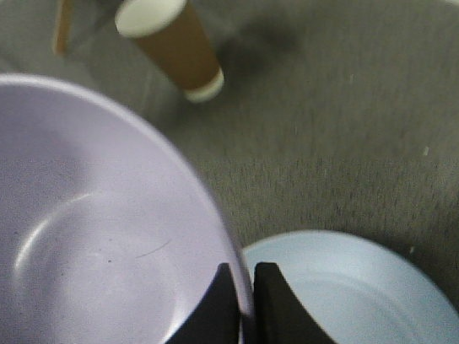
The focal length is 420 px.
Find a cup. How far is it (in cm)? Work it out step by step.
Position in the image: (183, 40)
Edges: (155, 62), (197, 19)
Apparent size = √((197 − 155)² + (62 − 19)²) = 60 px
Physical size ≈ 6.7 cm
Distance = focal length × physical size ÷ apparent size = 420 × 6.7 ÷ 60 = 46.9 cm
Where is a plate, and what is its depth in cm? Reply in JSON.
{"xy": [370, 299], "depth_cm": 29.0}
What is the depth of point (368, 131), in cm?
38.3
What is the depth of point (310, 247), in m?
0.316
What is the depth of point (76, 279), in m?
0.157
